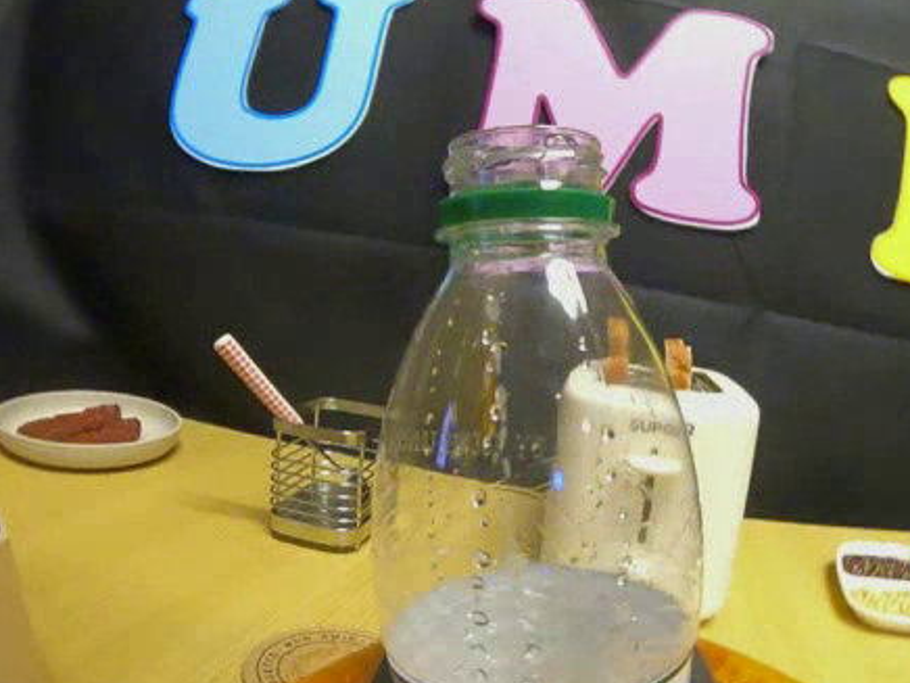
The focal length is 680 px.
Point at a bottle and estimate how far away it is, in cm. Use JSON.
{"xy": [535, 473], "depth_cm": 10.4}
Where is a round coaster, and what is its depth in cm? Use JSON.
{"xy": [303, 650], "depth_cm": 27.6}
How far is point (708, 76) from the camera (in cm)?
66.2
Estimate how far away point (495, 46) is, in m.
0.677
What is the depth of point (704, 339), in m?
0.680
